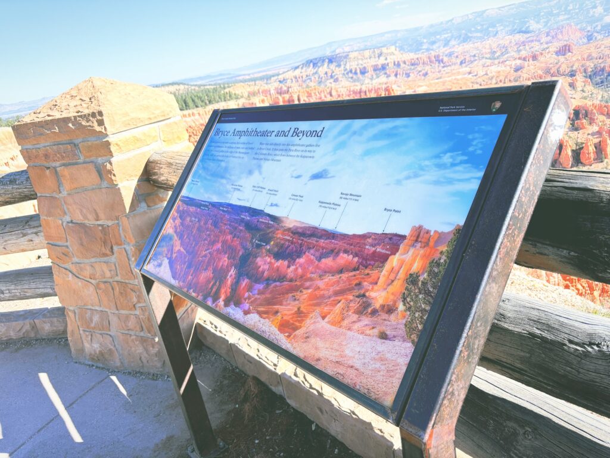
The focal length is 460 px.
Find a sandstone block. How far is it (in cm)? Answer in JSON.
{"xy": [96, 111], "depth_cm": 173.3}
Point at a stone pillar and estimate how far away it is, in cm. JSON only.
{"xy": [100, 210], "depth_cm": 189.9}
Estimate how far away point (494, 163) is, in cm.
79.2
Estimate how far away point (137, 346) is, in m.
2.110
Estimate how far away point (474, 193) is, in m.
0.796
